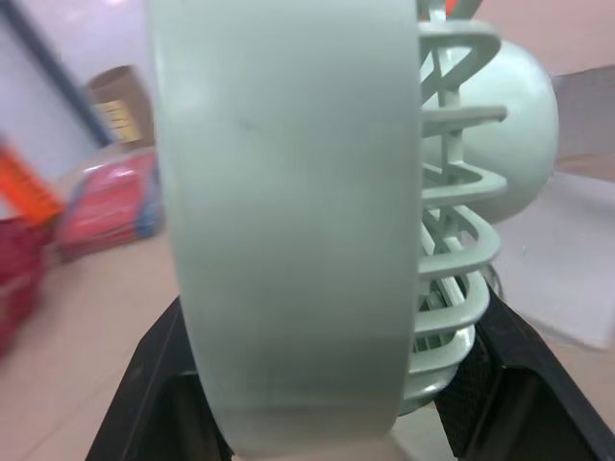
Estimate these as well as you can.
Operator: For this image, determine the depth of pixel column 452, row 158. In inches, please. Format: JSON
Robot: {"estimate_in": 2.7}
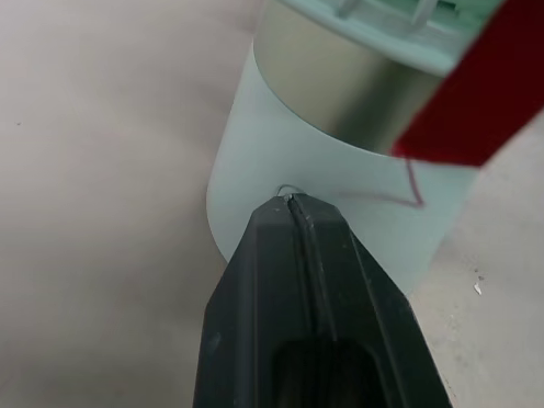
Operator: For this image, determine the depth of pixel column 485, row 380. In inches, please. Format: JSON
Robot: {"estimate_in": 5.6}
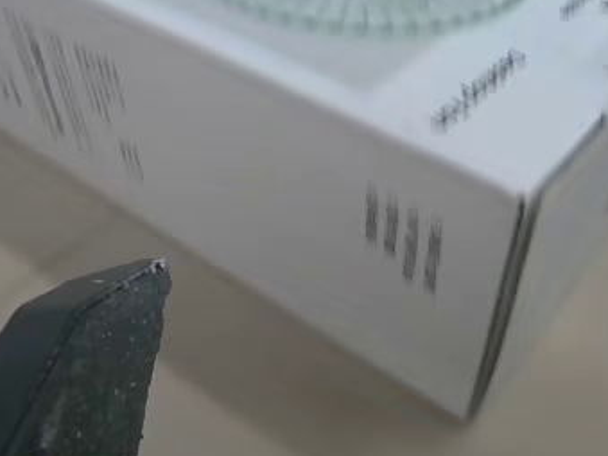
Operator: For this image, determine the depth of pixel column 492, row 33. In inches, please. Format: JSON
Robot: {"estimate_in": 7.3}
